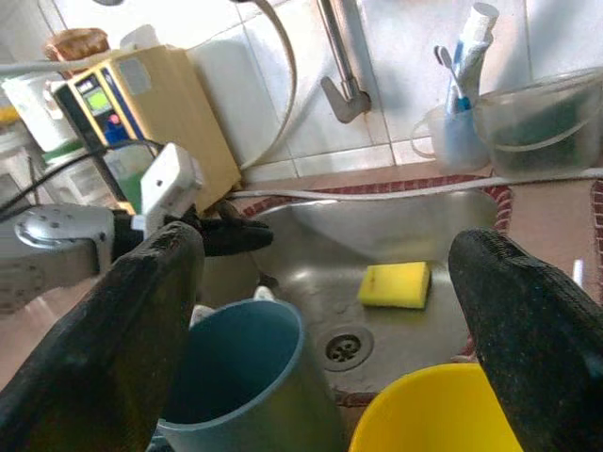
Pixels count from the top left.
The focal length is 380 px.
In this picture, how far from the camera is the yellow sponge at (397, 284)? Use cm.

Its depth is about 55.4 cm.

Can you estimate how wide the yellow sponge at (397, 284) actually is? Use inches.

2.5 in wide.

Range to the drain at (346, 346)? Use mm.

533 mm, roughly.

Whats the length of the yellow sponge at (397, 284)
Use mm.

My estimate is 96 mm.

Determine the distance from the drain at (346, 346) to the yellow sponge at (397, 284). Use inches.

Somewhere around 4.5 in.

